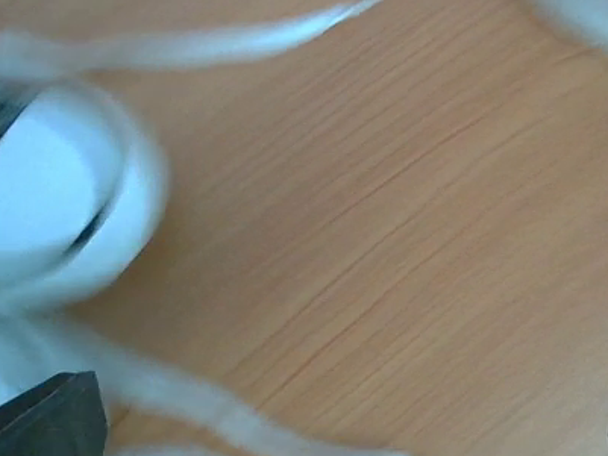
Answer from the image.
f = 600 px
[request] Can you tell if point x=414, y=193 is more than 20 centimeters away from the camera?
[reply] Yes.
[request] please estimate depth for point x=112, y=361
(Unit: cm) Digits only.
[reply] 24.2
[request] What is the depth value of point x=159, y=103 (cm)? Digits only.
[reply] 27.2
